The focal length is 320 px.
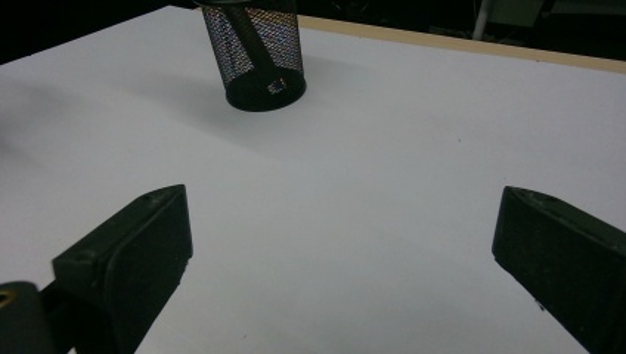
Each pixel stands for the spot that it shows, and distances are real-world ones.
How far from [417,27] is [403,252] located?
67.47 inches

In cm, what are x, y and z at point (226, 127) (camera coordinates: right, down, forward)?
(-7.7, -4.4, 28.8)

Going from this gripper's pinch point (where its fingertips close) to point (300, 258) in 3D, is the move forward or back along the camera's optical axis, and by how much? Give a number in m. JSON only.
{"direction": "forward", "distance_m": 0.072}

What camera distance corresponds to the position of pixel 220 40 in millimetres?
264

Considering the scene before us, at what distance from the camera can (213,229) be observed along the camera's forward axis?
0.673 feet

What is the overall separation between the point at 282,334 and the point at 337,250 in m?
0.055

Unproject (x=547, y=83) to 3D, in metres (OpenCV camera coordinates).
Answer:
(0.219, -0.087, 0.297)

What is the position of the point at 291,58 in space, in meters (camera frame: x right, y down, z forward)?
(-0.018, -0.105, 0.285)

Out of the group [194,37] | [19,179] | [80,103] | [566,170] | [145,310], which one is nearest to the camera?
[145,310]

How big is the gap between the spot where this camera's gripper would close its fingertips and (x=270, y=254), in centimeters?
9.2

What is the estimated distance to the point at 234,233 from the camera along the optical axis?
201 mm

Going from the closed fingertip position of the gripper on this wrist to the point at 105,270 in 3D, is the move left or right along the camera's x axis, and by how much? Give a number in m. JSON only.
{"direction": "left", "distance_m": 0.041}

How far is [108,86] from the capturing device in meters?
0.368

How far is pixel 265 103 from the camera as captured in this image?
29.8 cm

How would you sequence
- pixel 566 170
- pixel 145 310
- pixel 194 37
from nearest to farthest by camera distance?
pixel 145 310 → pixel 566 170 → pixel 194 37

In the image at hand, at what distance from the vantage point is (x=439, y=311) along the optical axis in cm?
15.7

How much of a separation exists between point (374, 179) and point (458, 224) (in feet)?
0.203

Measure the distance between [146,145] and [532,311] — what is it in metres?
0.294

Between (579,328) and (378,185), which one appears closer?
(579,328)

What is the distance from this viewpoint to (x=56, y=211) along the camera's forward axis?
228mm

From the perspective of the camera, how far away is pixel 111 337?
0.173 ft

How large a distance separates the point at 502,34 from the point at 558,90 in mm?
1616

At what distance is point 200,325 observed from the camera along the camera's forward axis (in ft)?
0.529

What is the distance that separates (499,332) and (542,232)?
103 millimetres

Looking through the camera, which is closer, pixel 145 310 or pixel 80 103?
pixel 145 310

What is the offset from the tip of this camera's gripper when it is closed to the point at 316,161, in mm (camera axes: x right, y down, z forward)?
(-5, -18, 133)

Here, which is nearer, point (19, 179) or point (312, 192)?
point (312, 192)
